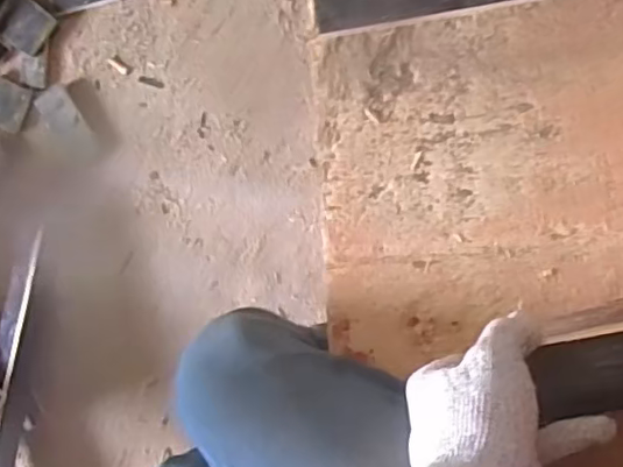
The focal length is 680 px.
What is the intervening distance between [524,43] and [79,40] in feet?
3.31

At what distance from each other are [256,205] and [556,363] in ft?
2.77

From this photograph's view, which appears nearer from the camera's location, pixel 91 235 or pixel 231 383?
pixel 231 383

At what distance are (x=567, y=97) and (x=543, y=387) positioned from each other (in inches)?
7.42

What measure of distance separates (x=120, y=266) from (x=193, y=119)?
29.7 centimetres

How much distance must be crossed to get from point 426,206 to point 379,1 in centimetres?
14.0

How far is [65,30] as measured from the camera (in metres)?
1.26

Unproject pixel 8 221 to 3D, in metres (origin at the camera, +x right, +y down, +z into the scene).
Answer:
(-0.555, -0.022, 1.276)

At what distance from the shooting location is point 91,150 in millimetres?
1250

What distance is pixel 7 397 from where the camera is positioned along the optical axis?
1217 mm

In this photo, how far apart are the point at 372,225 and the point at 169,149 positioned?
0.81m

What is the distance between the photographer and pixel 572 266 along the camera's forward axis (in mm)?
446

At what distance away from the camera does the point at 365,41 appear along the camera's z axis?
1.575 ft

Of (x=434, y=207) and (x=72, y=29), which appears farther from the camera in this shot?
(x=72, y=29)

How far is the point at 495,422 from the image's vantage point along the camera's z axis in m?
0.33

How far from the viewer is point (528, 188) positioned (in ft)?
1.48

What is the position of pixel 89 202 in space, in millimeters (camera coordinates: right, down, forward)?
(-401, -57, 1249)

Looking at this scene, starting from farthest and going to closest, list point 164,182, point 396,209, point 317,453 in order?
point 164,182 > point 396,209 > point 317,453

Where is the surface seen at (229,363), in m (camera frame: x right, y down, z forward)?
(-0.054, 0.087, 0.462)

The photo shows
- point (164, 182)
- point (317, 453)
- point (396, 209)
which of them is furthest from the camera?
point (164, 182)

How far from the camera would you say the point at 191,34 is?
1.21 meters

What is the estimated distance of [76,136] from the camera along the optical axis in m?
1.25

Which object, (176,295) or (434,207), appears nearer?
(434,207)
